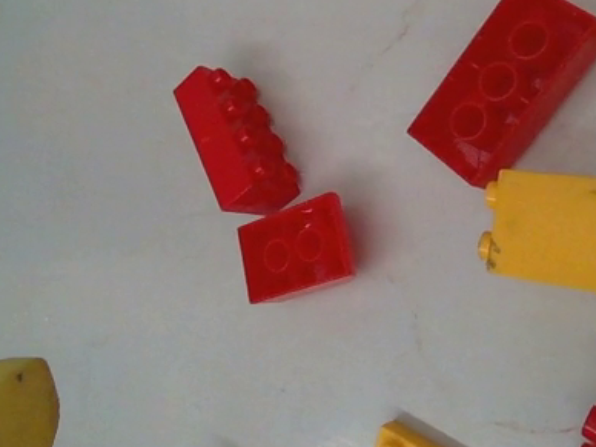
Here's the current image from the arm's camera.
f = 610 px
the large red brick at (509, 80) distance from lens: 197 mm
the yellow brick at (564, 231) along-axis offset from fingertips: 76 mm
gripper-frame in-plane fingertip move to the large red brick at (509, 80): right by 51 mm, up by 11 mm
